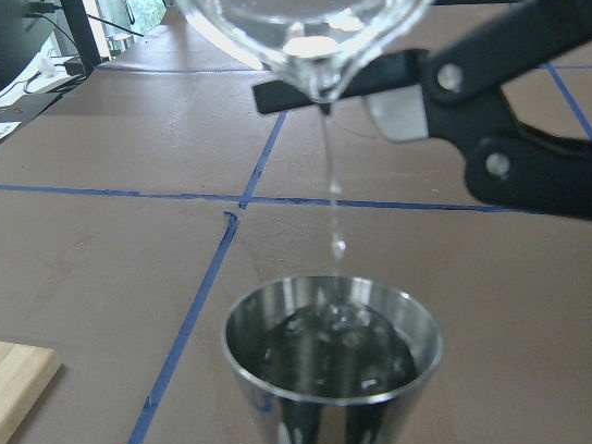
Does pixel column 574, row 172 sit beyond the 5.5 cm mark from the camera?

Yes.

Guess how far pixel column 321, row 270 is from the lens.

46.4 cm.

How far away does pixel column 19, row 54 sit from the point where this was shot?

87.4 cm.

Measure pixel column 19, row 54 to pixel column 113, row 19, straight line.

34.4 cm.

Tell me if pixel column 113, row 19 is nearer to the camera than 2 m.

Yes.

